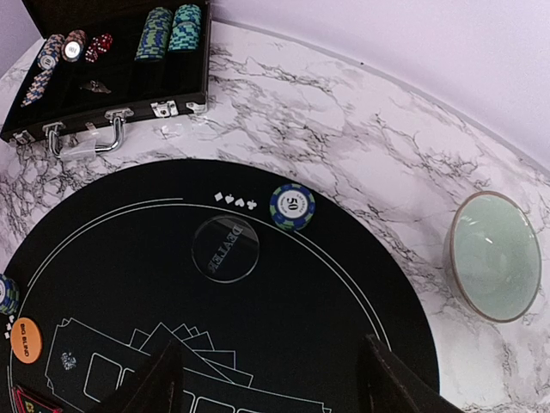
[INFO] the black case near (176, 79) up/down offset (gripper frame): up 8.1 cm
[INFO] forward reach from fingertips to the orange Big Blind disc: 7.5 cm
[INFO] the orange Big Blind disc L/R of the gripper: left
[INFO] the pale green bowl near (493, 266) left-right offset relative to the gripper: right 22.7 cm
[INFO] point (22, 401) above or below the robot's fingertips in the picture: below
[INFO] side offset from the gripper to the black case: left 10.6 cm
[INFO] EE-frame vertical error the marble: up 3.7 cm
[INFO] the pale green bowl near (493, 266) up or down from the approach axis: down
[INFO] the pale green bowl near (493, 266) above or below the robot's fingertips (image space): above
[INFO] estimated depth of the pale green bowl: 23.5 cm
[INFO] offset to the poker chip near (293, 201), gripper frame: right 2.3 cm; down 2.5 cm; forward 17.6 cm
